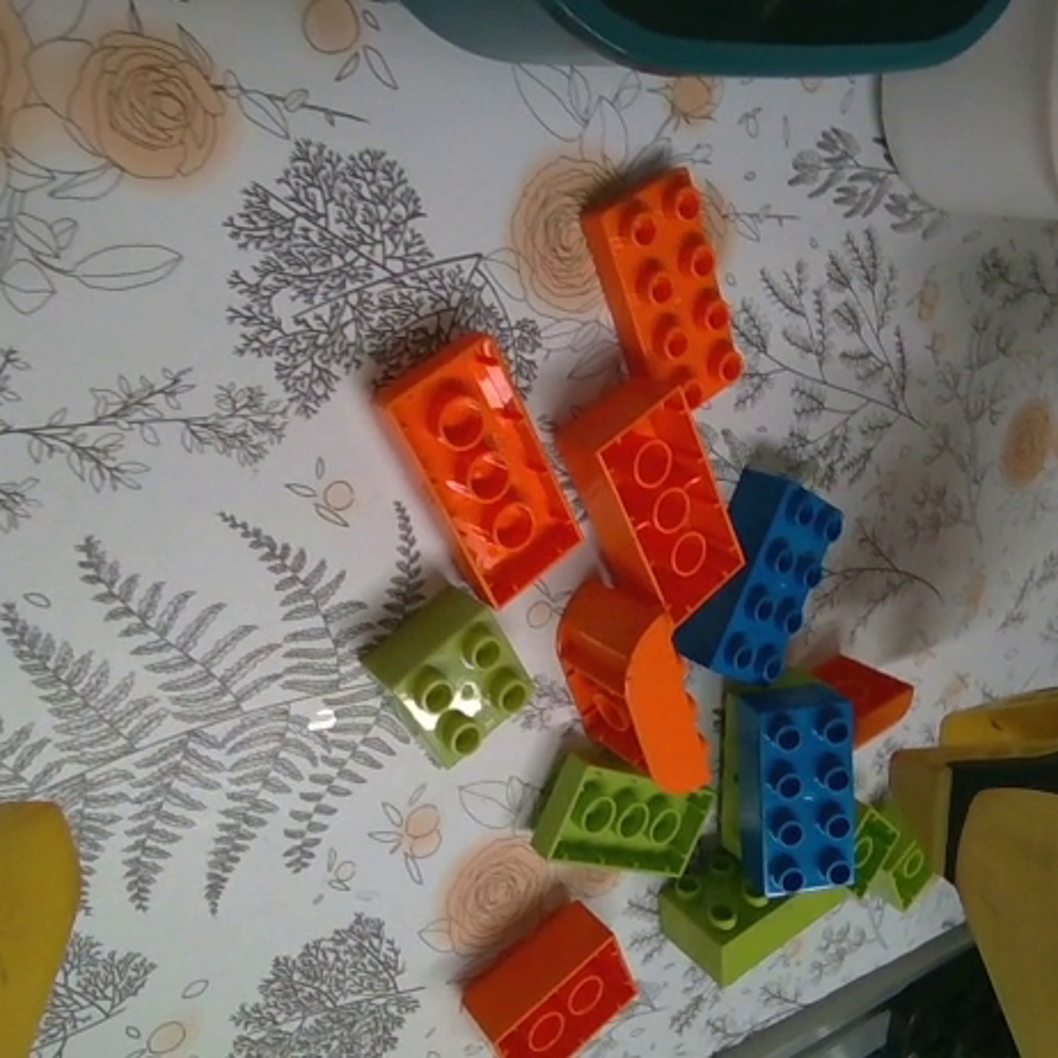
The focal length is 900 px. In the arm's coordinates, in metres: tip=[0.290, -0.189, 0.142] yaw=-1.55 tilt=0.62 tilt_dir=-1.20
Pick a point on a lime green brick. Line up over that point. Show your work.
Lime green brick: at (449, 667)
Where the gripper would land: (187, 550)
Gap right in the picture ≈ 0.054 m
Gap up in the picture ≈ -0.035 m
Picture right, in the arm's axes = (cos(yaw), sin(yaw)) = (cos(-1.55), sin(-1.55)) = (0.021, -1.000)
Picture up, in the arm's axes = (-sin(yaw), cos(yaw)) = (1.000, 0.021)
Move = gap right × picture right + gap up × picture up = 0.054 × (0.021, -1.000) + (-0.035) × (1.000, 0.021) = (-0.034, -0.055) m
Goal = tip + move = (0.290, -0.189) + (-0.034, -0.055) = (0.256, -0.244) m
Distance to move = √((-0.034)² + (-0.055)²) = 0.065 m
Lined up before moving (within 0.02 m)? 0.065 ≥ 0.02, so no
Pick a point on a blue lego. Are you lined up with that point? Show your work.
Blue lego: at (738, 633)
Where the gripper would land: (187, 550)
Gap right in the picture ≈ 0.157 m
Gap up in the picture ≈ -0.051 m
Picture right, in the arm's axes = (cos(yaw), sin(yaw)) = (cos(-1.55), sin(-1.55)) = (0.021, -1.000)
Picture up, in the arm's axes = (-sin(yaw), cos(yaw)) = (1.000, 0.021)
Move = gap right × picture right + gap up × picture up = 0.157 × (0.021, -1.000) + (-0.051) × (1.000, 0.021) = (-0.048, -0.158) m
Goal = tip + move = (0.290, -0.189) + (-0.048, -0.158) = (0.242, -0.347) m
Distance to move = √((-0.048)² + (-0.158)²) = 0.165 m
Lined up (within 0.02 m)? 0.165 ≥ 0.02, so no
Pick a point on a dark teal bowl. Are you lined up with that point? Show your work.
Dark teal bowl: at (729, 17)
Where the gripper would land: (187, 550)
Gap right in the picture ≈ 0.149 m
Gap up in the picture ≈ 0.123 m
Picture right, in the arm's axes = (cos(yaw), sin(yaw)) = (cos(-1.55), sin(-1.55)) = (0.021, -1.000)
Picture up, in the arm's axes = (-sin(yaw), cos(yaw)) = (1.000, 0.021)
Move = gap right × picture right + gap up × picture up = 0.149 × (0.021, -1.000) + 0.123 × (1.000, 0.021) = (0.126, -0.146) m
Goal = tip + move = (0.290, -0.189) + (0.126, -0.146) = (0.416, -0.335) m
Distance to move = √(0.126² + (-0.146)²) = 0.193 m
Lined up (within 0.02 m)? 0.193 ≥ 0.02, so no
